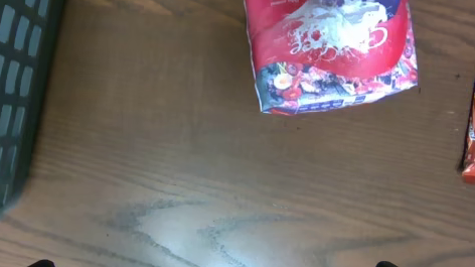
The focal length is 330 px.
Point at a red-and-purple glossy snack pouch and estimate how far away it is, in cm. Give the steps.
Position in the image: (332, 36)
Opposite edges: (252, 50), (412, 32)
Span in pixels = √((412 - 252)² + (50 - 32)²) = 161 px
Actual span ≈ 13.3 cm
Depth = focal length × actual span / span in pixels = 330 × 13.3 / 161 = 27.3 cm
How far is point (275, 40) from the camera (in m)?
0.270
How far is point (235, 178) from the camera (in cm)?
33.7
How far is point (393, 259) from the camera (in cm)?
33.2
